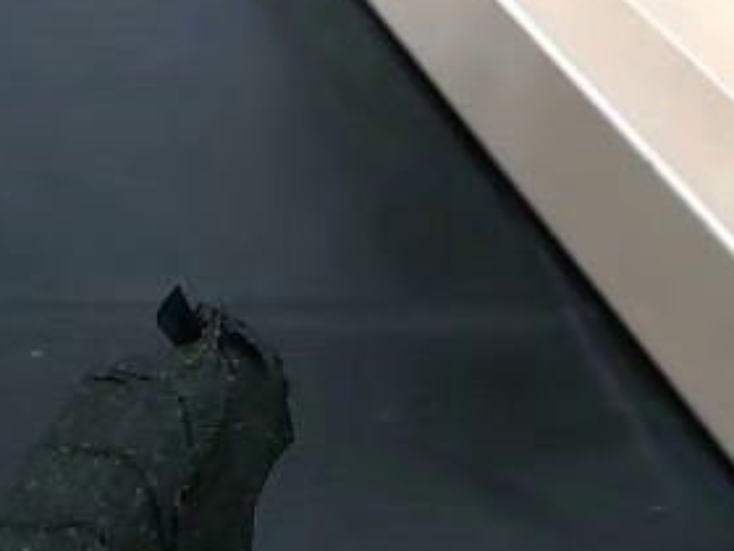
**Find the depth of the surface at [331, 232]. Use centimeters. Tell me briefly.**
The surface at [331, 232] is at a depth of 22.8 cm.

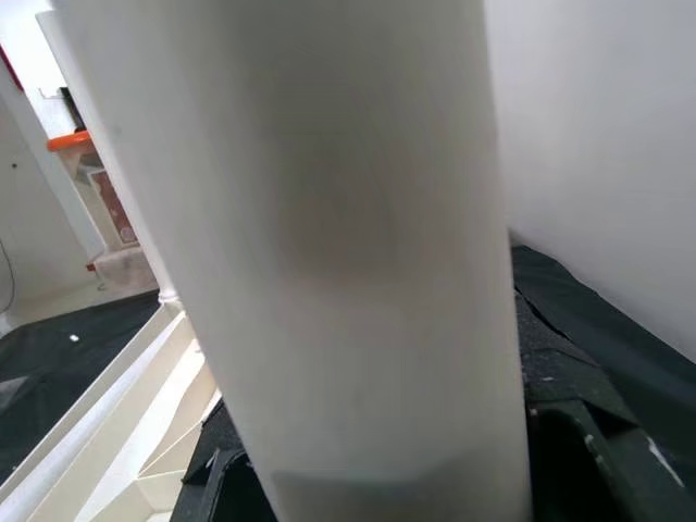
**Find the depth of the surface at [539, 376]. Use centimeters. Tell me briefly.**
The surface at [539, 376] is at a depth of 6.4 cm.

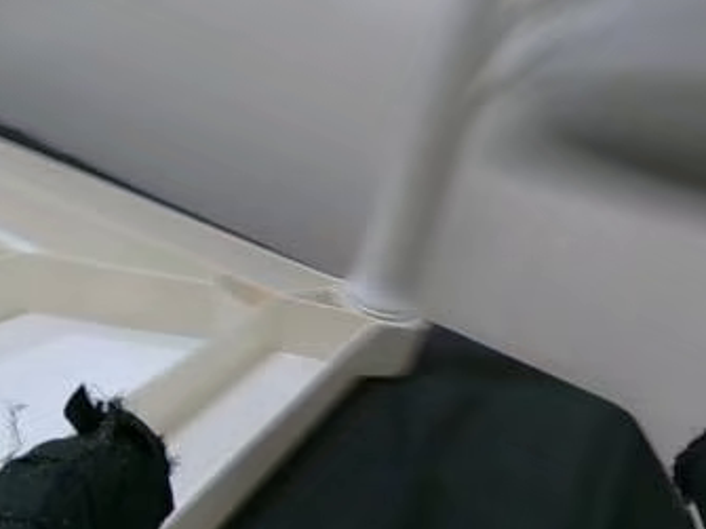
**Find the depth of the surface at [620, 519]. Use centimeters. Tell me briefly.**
The surface at [620, 519] is at a depth of 40.6 cm.

